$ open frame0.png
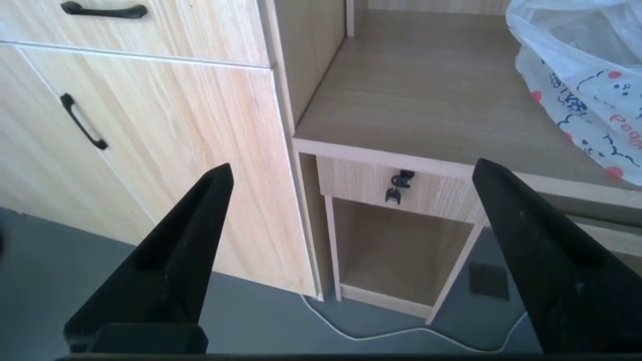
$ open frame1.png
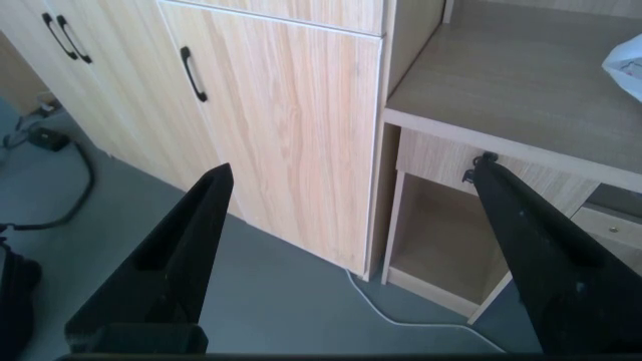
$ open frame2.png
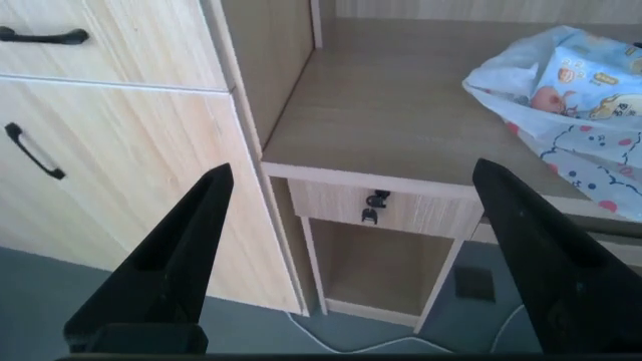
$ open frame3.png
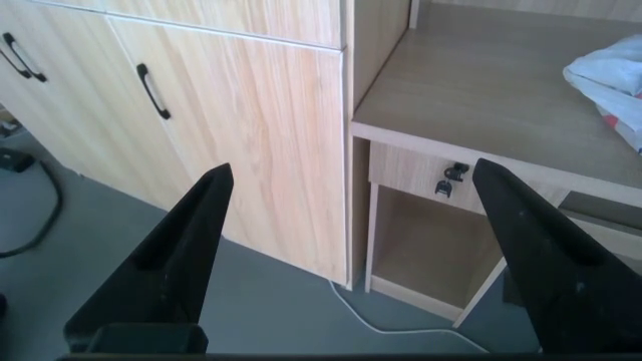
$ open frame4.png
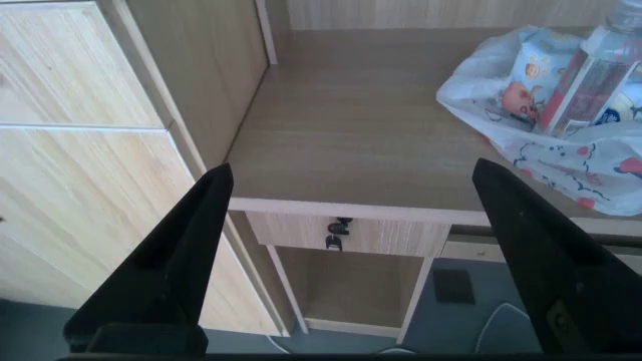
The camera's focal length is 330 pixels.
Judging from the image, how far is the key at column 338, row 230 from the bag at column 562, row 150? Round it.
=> 0.27 m
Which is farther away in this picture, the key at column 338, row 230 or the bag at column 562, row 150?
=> the key
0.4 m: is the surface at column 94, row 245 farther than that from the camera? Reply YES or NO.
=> YES
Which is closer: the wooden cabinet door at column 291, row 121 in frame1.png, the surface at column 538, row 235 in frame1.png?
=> the surface at column 538, row 235 in frame1.png
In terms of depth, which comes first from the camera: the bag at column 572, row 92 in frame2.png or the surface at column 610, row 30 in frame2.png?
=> the bag at column 572, row 92 in frame2.png
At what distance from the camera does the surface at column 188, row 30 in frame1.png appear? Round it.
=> 0.58 m
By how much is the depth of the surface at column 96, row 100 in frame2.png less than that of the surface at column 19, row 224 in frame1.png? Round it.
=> 0.77 m
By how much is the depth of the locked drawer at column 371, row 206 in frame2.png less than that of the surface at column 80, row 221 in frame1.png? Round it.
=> 0.73 m
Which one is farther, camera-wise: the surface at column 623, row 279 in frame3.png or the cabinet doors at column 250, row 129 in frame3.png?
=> the cabinet doors at column 250, row 129 in frame3.png
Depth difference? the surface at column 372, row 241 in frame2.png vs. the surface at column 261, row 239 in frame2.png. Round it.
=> 0.34 m
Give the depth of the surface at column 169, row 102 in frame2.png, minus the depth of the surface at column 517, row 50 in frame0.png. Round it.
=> -0.19 m
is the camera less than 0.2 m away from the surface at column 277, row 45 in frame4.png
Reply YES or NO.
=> NO
